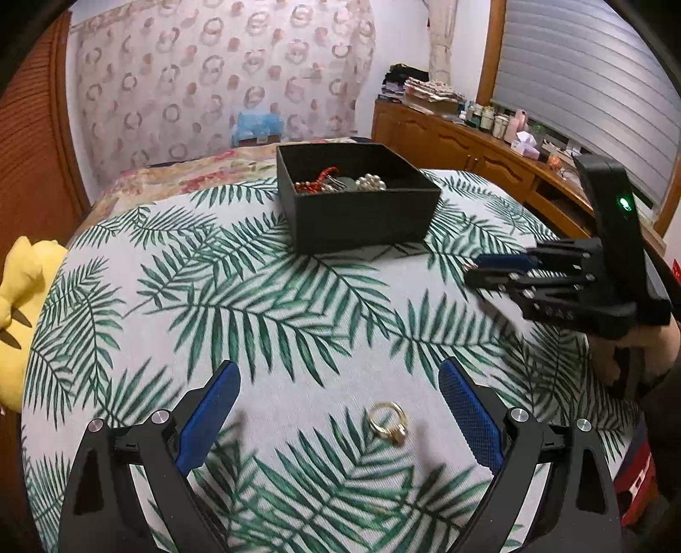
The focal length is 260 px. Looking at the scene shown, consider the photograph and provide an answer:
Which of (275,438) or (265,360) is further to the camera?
(265,360)

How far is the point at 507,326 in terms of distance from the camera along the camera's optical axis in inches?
7.20

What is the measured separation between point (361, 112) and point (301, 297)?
7.402 ft

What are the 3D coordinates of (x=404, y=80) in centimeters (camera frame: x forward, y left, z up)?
(147.8, -48.8, 159.1)

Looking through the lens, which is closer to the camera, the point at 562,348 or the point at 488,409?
the point at 488,409

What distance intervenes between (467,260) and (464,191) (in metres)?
0.187

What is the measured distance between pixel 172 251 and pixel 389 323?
0.200 metres

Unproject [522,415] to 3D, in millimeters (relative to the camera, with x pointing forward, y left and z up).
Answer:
(64, -61, -42)

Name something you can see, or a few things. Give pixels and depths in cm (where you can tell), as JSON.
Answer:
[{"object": "yellow plush toy", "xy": [21, 298]}, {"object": "wooden cabinet", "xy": [468, 145], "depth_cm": 118.3}, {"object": "black open box", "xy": [362, 213], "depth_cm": 19.9}, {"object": "gold ring", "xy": [386, 422]}, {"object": "floral cover", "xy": [192, 175], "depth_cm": 98.4}]

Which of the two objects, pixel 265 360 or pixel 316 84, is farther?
pixel 316 84

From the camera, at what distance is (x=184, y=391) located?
0.127m

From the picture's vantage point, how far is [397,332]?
0.565 ft

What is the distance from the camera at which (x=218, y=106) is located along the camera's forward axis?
140.4 centimetres

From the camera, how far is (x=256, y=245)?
219 mm

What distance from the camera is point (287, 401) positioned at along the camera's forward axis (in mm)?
134

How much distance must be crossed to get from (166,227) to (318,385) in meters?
0.229

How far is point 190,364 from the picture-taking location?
140 mm

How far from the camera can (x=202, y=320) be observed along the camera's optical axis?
0.533ft
